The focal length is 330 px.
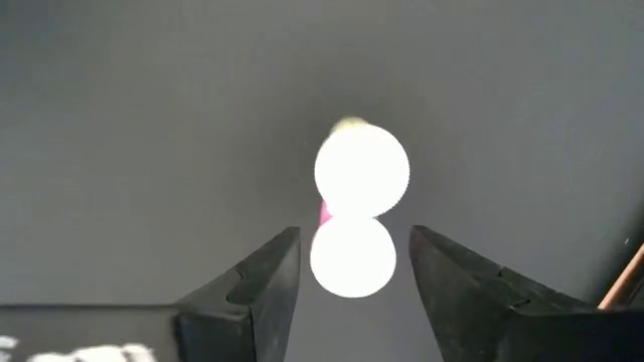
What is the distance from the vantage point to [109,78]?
5.69 inches

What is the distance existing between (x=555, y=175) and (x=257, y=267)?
0.143 metres

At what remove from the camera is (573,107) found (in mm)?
138

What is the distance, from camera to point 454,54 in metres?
0.135

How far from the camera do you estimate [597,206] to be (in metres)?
0.148

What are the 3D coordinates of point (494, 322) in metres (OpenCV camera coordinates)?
(0.033, 0.027, 0.061)

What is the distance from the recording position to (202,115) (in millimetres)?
147

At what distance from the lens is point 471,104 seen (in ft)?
0.460

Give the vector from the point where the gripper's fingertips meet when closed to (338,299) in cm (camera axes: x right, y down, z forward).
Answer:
(-0.3, 4.3, 6.1)

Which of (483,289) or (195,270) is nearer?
(483,289)

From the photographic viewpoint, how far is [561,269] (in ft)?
0.520

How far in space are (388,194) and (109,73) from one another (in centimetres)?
13.6

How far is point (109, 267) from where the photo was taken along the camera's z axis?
0.172 meters

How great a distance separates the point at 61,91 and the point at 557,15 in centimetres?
21.6

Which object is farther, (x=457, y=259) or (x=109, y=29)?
(x=109, y=29)

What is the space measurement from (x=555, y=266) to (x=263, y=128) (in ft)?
0.515

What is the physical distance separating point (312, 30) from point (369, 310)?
0.455 feet

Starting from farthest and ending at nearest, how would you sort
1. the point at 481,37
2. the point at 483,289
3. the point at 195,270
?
the point at 195,270 → the point at 481,37 → the point at 483,289

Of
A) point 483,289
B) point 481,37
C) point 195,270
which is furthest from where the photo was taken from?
point 195,270

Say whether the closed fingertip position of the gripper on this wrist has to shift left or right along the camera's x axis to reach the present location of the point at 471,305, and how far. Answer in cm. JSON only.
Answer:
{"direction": "right", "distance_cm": 2.1}

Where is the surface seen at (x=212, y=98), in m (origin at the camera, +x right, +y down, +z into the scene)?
(-0.050, -0.038, 0.145)

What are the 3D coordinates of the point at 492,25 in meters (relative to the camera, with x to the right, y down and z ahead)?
(0.069, -0.064, 0.131)

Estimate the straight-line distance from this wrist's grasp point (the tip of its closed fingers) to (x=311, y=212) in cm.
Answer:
5.1

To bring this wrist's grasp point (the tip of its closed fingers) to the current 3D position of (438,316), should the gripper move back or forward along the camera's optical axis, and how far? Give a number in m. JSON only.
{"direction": "back", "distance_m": 0.024}

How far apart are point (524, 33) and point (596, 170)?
0.229 ft

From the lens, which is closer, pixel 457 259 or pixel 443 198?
pixel 457 259

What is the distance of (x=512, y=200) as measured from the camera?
0.151 metres
